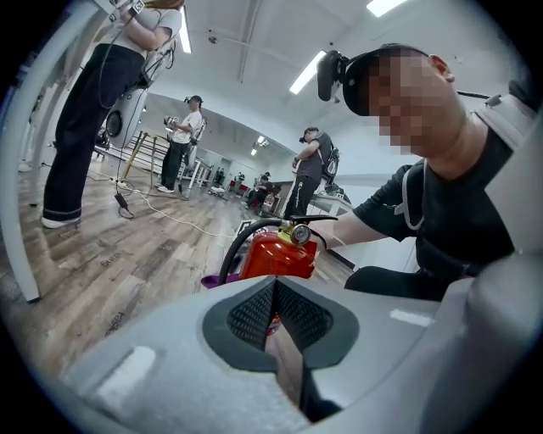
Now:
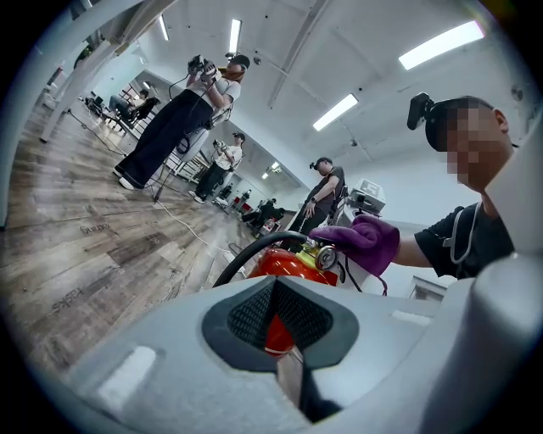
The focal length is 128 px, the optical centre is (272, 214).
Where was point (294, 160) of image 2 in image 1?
[279, 129]
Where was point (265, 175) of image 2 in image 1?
[253, 152]
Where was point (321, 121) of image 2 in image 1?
[297, 84]
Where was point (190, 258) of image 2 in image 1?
[202, 252]
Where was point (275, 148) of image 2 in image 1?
[256, 123]
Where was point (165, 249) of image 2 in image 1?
[178, 252]
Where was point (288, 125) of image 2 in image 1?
[264, 94]
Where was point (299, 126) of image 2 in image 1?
[275, 94]
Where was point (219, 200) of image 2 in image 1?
[214, 189]
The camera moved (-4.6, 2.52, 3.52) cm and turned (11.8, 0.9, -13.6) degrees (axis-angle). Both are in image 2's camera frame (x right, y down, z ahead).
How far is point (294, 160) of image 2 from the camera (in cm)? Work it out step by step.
Same point in image 1: (279, 129)
Lens distortion: too large to triangulate
Estimated depth: about 372.9 cm
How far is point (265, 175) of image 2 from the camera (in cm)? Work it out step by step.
Same point in image 1: (253, 152)
Lens distortion: small
Without the rotation = (253, 152) rotated by (-11.8, -0.9, 13.6) degrees = (264, 179)
Parallax in y = 179 - 175 = 4 px, too small to triangulate
Estimated depth: about 505.9 cm
